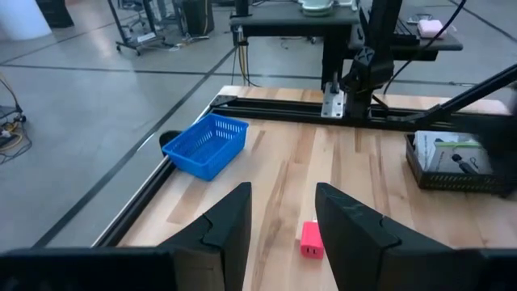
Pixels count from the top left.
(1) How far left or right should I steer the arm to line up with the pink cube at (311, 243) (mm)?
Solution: Right 58 mm.
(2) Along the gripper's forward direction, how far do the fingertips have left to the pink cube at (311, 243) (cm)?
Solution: 19.2 cm.
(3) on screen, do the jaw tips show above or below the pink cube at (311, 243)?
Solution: Above.
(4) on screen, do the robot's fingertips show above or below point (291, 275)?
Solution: Above.
